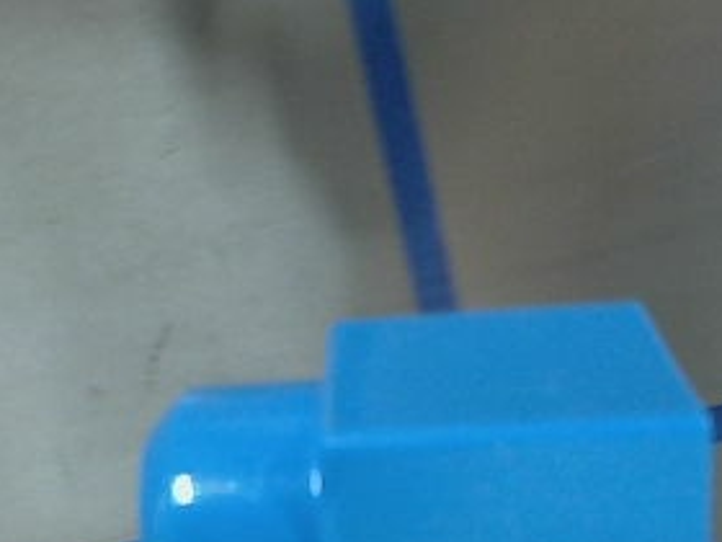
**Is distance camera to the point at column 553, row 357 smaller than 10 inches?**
yes

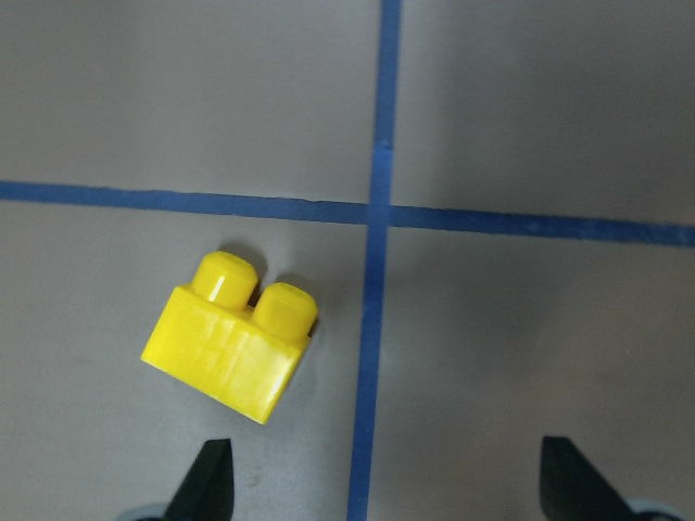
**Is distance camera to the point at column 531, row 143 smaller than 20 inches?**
yes

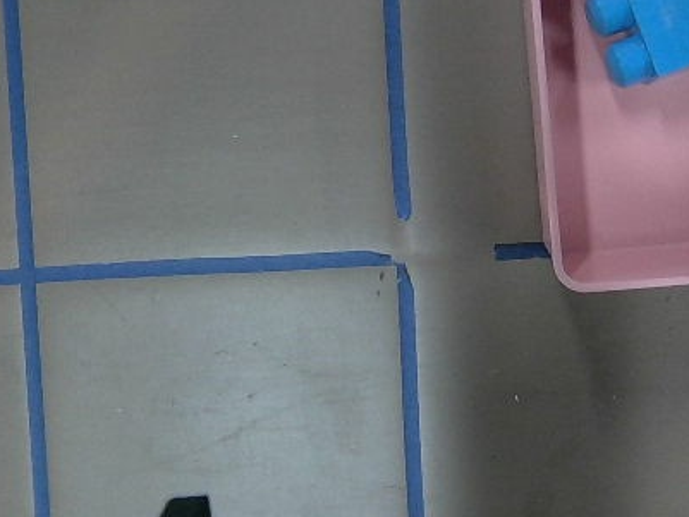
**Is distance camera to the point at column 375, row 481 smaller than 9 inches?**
no

